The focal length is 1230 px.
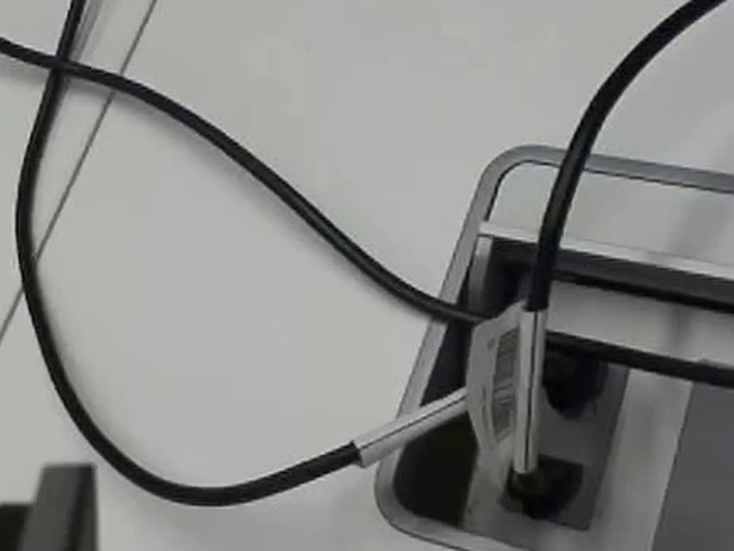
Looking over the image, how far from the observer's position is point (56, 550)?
126 mm

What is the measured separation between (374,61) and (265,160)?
0.060 metres

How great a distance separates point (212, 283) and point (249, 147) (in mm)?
62

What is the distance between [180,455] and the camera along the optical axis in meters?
0.458

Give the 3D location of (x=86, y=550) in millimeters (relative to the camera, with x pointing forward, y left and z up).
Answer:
(134, 31, -31)

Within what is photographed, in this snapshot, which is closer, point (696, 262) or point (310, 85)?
point (696, 262)

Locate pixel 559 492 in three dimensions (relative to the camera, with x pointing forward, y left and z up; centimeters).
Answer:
(42.4, -6.4, -7.4)

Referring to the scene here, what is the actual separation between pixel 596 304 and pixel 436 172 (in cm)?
8.1

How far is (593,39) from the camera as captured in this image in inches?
19.48

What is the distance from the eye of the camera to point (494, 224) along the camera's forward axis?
1.509 feet

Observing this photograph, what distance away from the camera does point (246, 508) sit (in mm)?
444

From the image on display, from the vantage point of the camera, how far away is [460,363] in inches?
17.86

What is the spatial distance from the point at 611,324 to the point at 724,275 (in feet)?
0.131

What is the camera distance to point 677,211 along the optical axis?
45.7cm

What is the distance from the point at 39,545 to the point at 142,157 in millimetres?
407

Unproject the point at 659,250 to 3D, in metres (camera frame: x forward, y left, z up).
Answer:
(0.452, -0.100, 0.008)

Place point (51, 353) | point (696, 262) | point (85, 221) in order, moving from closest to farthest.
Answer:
point (696, 262)
point (51, 353)
point (85, 221)

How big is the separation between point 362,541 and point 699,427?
118mm

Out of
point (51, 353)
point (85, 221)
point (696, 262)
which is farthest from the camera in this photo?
point (85, 221)

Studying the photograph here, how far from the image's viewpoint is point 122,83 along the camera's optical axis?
52.8 centimetres

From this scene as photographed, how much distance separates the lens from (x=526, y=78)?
49.5cm
